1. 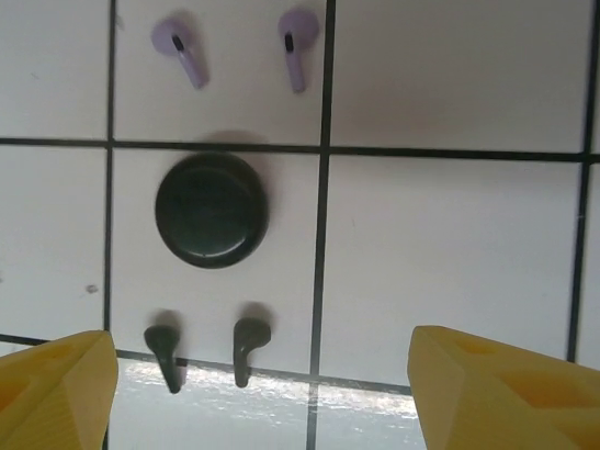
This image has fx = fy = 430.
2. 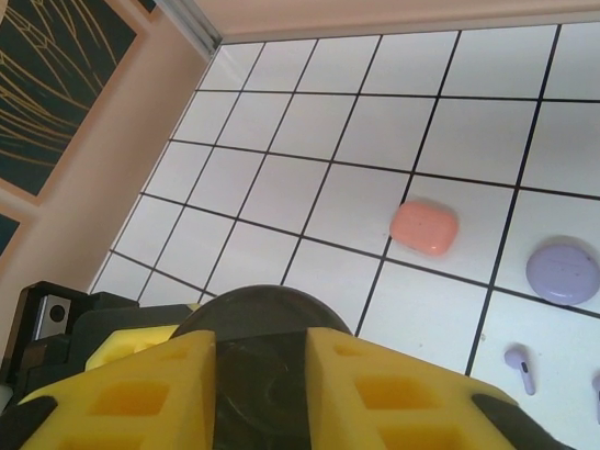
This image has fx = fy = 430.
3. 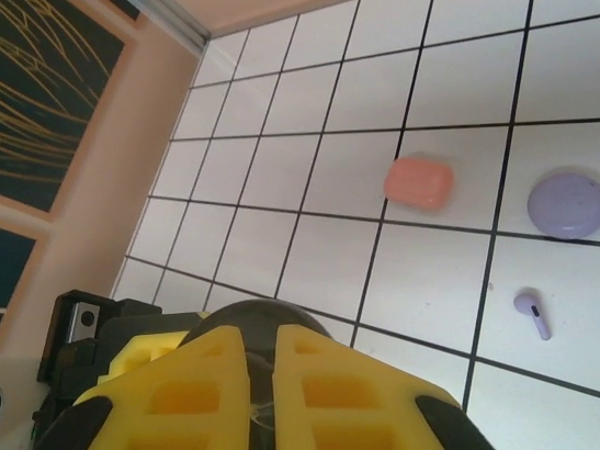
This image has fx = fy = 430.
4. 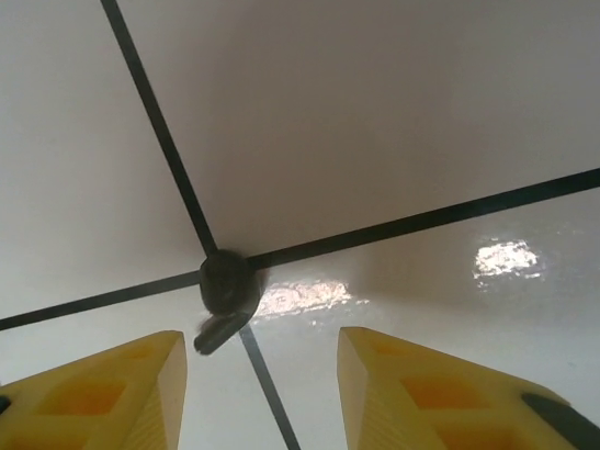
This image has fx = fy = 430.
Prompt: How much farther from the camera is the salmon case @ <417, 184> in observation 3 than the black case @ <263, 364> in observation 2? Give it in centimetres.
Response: 29.9 centimeters

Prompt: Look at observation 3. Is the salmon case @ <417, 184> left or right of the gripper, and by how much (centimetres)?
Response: 14.7 centimeters to the right

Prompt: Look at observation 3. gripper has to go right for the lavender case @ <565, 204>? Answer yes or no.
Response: yes

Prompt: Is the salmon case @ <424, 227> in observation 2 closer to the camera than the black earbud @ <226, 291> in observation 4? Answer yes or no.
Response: no

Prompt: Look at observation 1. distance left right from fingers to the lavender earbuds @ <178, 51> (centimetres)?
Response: 3.4 centimeters to the left

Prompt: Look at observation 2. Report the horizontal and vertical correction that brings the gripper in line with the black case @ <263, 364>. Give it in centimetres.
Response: 0.0 centimeters to the right / 0.2 centimeters down

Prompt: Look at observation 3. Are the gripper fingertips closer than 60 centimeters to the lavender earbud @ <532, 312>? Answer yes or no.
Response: yes

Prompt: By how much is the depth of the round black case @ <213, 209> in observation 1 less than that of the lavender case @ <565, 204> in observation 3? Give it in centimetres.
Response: 13.1 centimeters

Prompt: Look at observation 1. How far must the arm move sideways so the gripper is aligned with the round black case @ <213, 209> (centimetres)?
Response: 1.8 centimeters to the left

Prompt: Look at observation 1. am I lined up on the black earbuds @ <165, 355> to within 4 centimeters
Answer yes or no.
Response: no

